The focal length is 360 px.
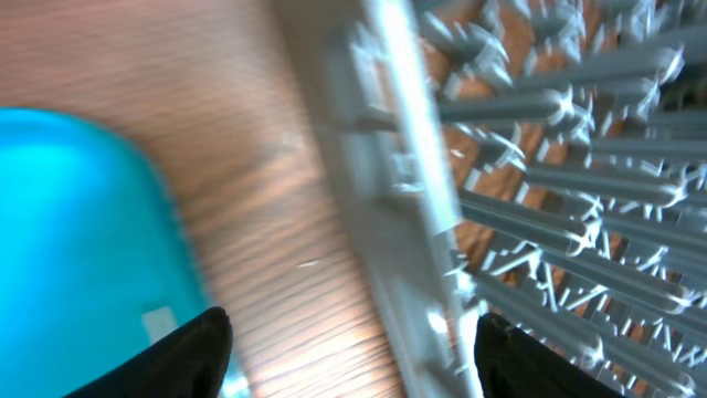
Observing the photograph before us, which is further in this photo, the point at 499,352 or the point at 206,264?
the point at 206,264

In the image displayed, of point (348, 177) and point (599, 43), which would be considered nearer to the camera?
point (348, 177)

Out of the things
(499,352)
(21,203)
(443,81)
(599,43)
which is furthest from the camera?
(599,43)

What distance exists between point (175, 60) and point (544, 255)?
248 mm

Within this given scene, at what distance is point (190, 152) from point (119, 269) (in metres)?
0.065

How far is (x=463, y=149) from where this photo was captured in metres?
0.216

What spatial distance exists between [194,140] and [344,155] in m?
0.072

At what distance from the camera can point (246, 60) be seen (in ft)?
0.570

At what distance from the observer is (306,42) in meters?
0.160

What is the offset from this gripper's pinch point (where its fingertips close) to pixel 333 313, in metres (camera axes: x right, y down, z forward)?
(-0.012, 0.033, 0.116)

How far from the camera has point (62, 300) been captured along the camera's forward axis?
0.540 ft

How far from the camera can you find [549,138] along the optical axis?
9.17 inches

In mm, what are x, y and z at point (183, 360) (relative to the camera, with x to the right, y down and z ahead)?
(-34, 32, 70)

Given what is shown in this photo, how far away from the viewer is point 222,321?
0.091 m

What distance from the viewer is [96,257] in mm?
166

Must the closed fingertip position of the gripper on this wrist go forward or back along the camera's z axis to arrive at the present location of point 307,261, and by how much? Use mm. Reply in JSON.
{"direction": "forward", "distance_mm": 106}

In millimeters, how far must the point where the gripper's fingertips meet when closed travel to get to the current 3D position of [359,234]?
99

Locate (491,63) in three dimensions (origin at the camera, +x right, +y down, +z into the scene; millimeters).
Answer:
(80, -80, 210)

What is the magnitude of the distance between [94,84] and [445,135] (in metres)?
0.177

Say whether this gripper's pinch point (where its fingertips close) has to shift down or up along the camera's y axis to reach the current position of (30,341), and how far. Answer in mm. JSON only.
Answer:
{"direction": "down", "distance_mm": 31}

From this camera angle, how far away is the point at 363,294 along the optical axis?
0.707ft

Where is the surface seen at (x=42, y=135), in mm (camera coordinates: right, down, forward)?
(-132, -27, 150)

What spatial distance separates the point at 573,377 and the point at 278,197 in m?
0.154

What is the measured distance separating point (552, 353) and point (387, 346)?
17.1 cm

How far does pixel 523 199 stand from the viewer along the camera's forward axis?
0.237 meters

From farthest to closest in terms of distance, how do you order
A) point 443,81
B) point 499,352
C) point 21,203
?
point 443,81
point 21,203
point 499,352

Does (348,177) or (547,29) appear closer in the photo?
(348,177)
